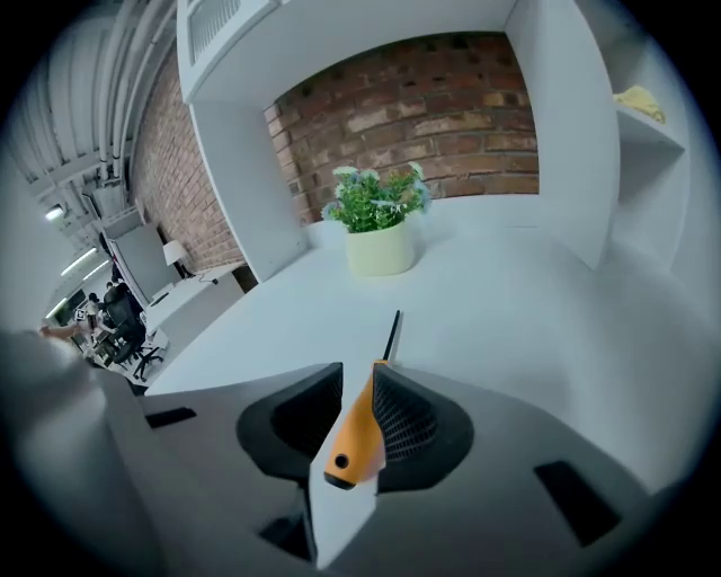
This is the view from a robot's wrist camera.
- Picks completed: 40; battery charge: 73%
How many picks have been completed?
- 40 picks have been completed.
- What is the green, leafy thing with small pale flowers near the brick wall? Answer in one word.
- Plant
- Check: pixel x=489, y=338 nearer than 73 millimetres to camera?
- no
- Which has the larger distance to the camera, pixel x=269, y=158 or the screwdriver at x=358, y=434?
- pixel x=269, y=158
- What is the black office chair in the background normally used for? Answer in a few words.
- Sitting on at a desk
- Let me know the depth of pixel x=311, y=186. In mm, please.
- around 536 millimetres
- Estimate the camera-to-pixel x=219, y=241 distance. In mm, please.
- around 905 millimetres
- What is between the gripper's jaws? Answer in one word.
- Screwdriver
